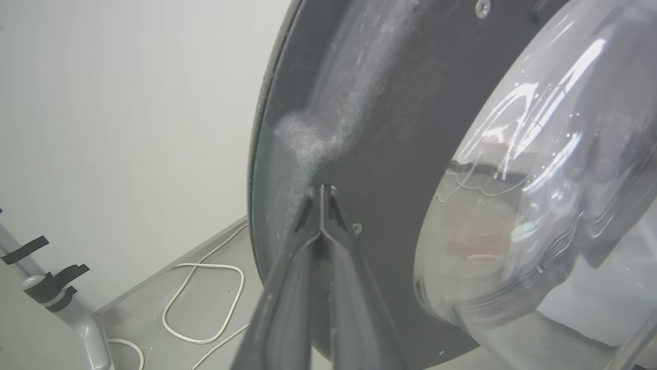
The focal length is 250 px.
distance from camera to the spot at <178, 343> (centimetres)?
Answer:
The depth is 61.9 cm.
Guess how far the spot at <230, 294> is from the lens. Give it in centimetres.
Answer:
72.6 cm.
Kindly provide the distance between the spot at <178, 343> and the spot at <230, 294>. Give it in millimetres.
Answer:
The distance is about 163 mm.
